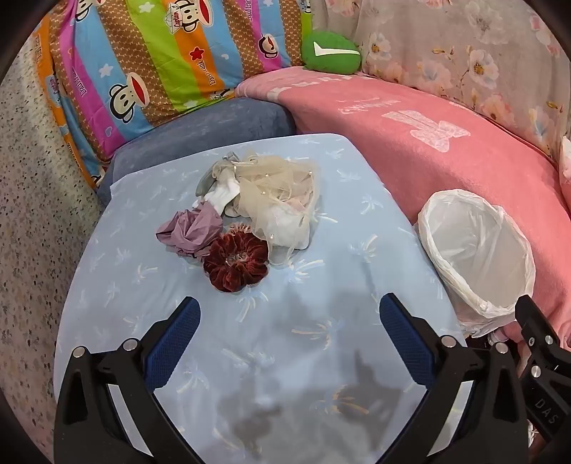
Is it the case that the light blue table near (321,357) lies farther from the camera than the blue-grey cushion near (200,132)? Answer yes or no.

no

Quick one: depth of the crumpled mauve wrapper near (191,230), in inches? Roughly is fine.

11

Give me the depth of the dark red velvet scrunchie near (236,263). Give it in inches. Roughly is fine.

10

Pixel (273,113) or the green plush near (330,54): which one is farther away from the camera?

green plush near (330,54)

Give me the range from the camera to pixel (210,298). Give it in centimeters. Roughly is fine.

26

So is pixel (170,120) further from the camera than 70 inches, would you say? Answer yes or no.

no

